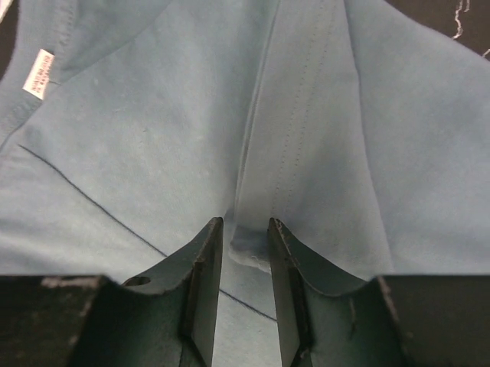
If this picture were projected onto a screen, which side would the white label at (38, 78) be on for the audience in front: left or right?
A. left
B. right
A. left
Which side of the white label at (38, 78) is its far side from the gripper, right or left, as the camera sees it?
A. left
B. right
A. left
